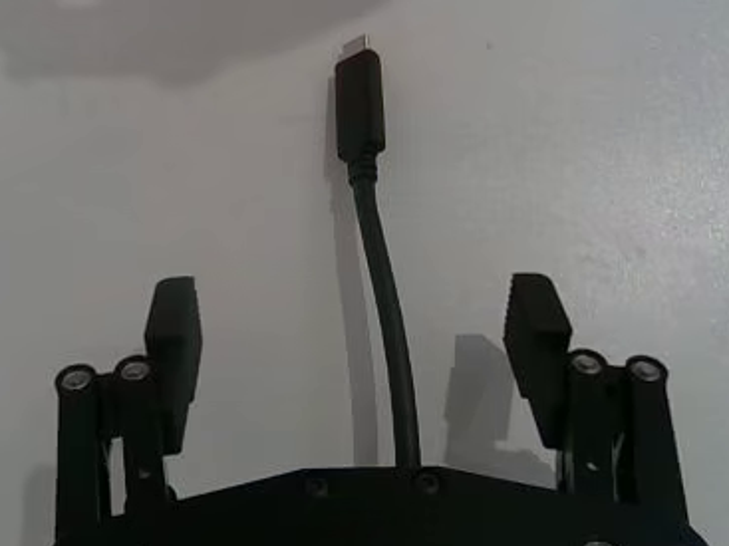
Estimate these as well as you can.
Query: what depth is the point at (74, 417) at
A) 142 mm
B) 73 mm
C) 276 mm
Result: A
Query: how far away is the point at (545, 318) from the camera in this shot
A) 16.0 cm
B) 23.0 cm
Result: A
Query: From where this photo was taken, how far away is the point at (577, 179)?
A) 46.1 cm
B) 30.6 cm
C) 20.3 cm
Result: C
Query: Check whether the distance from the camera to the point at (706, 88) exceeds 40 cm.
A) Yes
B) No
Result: B
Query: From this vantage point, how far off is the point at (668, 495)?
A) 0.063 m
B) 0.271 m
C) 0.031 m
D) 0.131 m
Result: D
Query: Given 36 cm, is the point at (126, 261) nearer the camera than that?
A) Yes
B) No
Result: A
